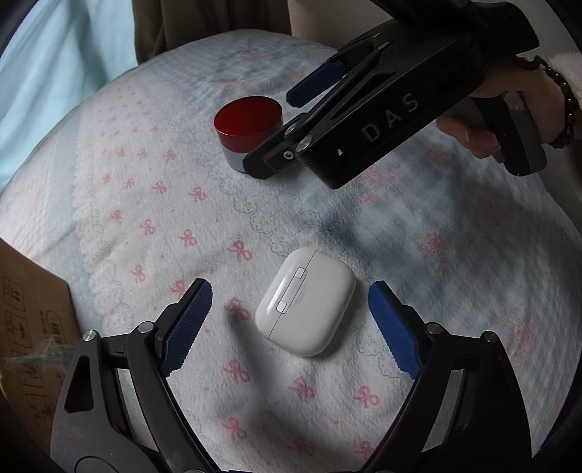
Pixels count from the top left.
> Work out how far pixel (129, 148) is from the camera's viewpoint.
0.193 m
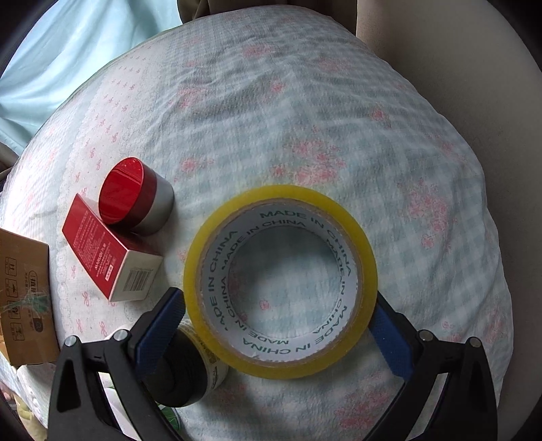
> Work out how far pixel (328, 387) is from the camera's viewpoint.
0.098 m
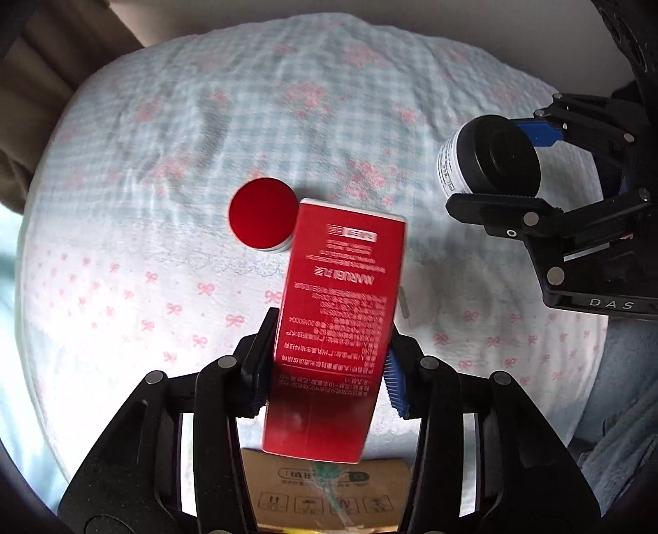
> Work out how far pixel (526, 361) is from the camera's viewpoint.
0.188 m
